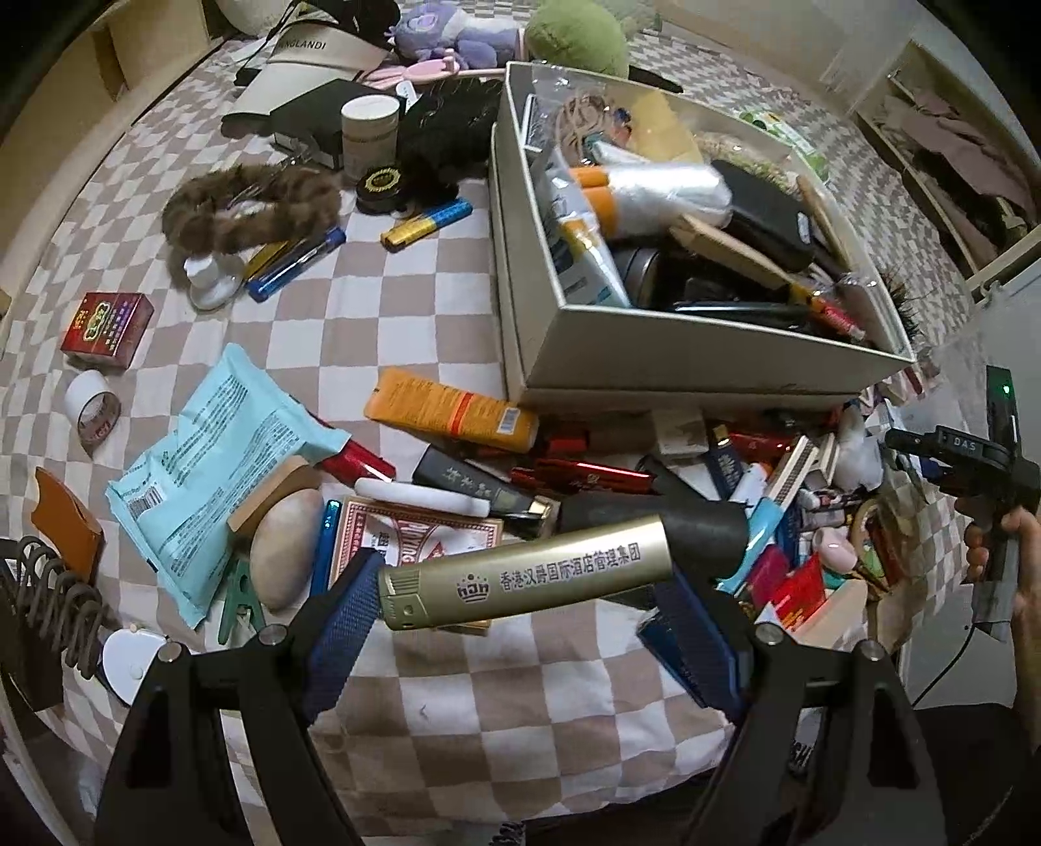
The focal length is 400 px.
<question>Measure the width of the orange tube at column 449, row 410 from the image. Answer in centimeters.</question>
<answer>~3.0 centimeters</answer>
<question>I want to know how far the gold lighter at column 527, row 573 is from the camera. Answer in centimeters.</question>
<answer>~9.9 centimeters</answer>
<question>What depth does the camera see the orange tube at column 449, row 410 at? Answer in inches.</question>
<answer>~8.8 inches</answer>
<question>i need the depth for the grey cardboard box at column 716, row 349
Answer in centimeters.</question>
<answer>~17.4 centimeters</answer>
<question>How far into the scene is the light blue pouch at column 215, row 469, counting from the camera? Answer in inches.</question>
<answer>~6.9 inches</answer>
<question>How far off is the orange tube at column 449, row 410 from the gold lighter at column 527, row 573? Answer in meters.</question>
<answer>~0.141 meters</answer>
